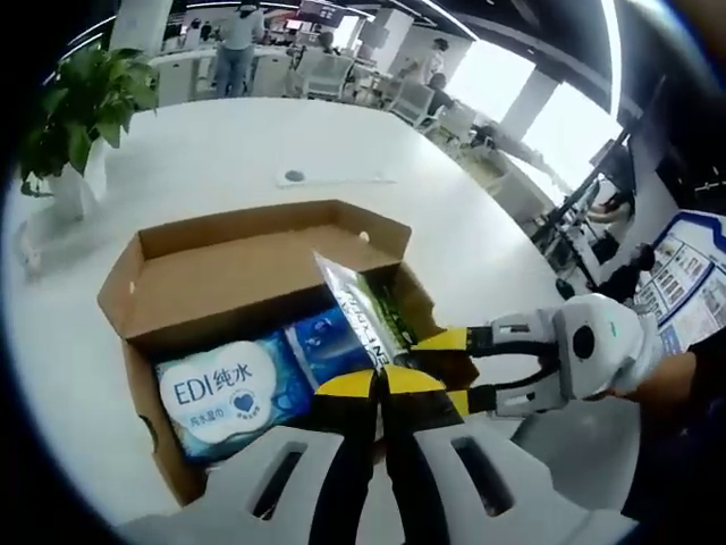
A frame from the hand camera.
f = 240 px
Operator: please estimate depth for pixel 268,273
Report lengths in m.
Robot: Around 0.2 m
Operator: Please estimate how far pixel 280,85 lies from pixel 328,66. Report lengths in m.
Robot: Around 0.7 m
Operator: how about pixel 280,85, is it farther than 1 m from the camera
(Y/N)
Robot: Y
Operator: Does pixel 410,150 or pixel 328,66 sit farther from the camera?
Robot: Pixel 328,66
